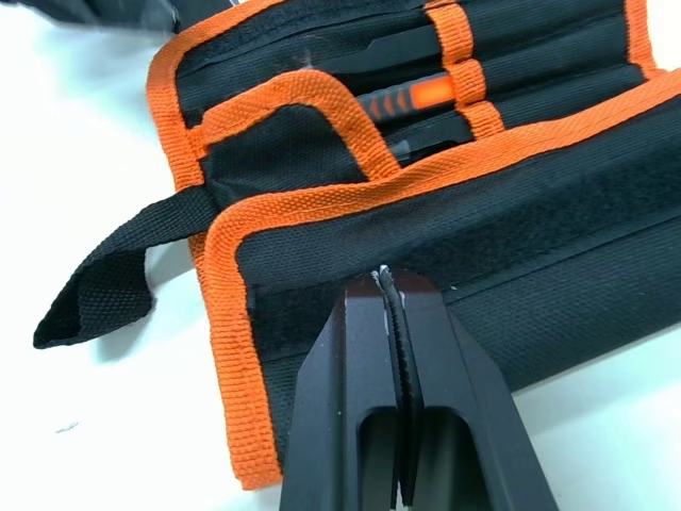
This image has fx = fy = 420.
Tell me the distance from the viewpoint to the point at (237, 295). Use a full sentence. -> In camera coordinates, the point at (237, 295) has a depth of 10.8 cm.
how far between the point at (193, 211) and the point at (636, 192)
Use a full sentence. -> The estimated distance from the point at (636, 192) to the point at (193, 211) is 12.3 cm.
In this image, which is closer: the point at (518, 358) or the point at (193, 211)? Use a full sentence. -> Of the point at (518, 358) and the point at (193, 211), the one in front from the camera's view is the point at (518, 358).
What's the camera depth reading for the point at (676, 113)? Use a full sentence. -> In this image, the depth of the point at (676, 113) is roughly 12.0 cm.
